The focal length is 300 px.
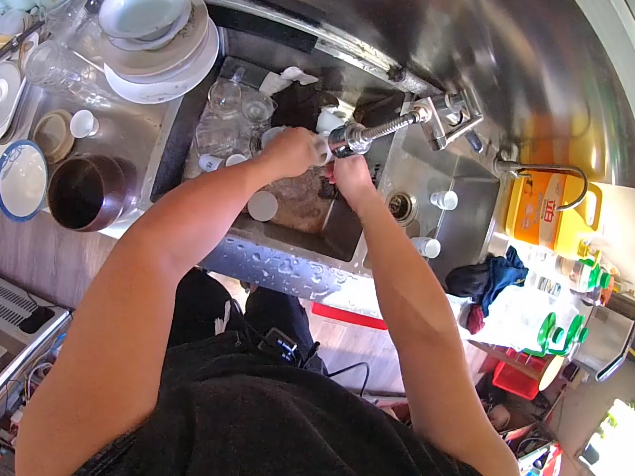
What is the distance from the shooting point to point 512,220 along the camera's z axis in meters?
0.705

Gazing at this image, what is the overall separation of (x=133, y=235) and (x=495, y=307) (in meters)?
0.914

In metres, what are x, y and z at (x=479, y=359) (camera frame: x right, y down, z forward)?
(1.624, 1.162, 2.421)

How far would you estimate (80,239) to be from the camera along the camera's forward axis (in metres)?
1.102

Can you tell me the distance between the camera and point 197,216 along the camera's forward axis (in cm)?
30.9

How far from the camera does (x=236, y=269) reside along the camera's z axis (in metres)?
0.535

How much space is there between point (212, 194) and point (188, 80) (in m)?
0.259

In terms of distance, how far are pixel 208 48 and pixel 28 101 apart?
1.347ft

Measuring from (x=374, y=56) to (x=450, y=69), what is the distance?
6.62 inches

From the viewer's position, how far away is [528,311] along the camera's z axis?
78.9 cm

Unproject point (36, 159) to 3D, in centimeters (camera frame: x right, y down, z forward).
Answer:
(-52.7, -15.7, 35.7)

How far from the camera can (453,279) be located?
29.49 inches

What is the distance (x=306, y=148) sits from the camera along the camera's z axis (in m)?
0.471

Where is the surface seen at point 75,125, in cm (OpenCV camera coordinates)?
(-40.9, -20.3, 35.7)

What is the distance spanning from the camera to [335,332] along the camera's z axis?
164.8cm

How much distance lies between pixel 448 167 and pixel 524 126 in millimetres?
290

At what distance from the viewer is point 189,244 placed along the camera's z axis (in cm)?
31.1

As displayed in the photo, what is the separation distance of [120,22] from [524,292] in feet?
3.921
